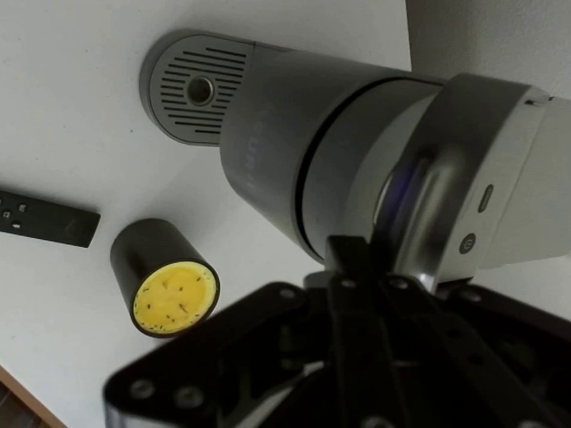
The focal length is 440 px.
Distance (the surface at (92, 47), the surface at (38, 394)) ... 39.7 cm
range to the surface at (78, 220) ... 43.1 cm
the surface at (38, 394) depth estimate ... 50.2 cm
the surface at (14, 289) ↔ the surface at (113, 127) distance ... 19.4 cm
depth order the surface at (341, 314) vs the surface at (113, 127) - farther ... the surface at (113, 127)
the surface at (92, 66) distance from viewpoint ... 39.4 cm
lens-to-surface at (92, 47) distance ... 38.8 cm
